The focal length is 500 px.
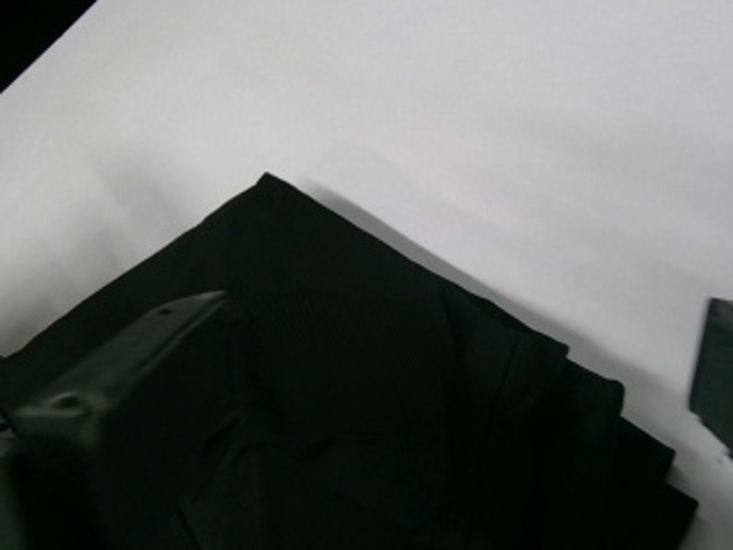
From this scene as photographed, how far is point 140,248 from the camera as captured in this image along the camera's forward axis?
264mm

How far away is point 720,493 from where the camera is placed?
0.348ft

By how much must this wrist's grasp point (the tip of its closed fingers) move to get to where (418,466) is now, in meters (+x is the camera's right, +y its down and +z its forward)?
(-0.005, 0.045, 0.022)

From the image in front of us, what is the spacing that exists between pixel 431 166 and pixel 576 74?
6.4cm

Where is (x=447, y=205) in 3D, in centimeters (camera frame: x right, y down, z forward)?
(3.0, -2.6, 18.3)

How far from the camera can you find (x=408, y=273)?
168mm

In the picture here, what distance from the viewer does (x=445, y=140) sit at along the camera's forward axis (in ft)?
0.651

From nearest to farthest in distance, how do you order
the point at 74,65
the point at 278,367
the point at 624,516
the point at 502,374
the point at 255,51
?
1. the point at 624,516
2. the point at 502,374
3. the point at 278,367
4. the point at 255,51
5. the point at 74,65

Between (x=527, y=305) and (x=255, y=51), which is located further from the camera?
(x=255, y=51)

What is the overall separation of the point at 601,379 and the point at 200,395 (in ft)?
0.325

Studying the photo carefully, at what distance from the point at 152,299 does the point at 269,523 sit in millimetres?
96

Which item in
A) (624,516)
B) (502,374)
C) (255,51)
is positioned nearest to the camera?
(624,516)

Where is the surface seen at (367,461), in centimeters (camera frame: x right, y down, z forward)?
(0.1, 5.3, 14.2)

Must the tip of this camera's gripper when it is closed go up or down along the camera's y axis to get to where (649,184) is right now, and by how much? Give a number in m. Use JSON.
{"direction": "up", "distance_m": 0.035}

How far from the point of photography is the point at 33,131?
41.6cm

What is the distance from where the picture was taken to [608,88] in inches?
6.77

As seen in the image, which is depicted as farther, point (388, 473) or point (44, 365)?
point (44, 365)

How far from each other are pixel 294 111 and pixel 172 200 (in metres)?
0.080

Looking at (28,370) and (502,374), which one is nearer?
(502,374)

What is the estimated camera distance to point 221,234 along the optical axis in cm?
19.9

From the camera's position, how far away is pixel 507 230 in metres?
0.166

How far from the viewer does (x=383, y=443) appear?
5.57 inches

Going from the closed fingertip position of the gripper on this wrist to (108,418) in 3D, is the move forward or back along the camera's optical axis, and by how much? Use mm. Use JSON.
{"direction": "back", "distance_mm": 51}

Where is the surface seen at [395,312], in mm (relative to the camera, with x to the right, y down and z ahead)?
(10, 12, 164)

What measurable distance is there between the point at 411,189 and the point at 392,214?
1.3 centimetres

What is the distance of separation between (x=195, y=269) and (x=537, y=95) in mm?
147

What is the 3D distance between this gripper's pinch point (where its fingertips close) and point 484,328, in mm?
38
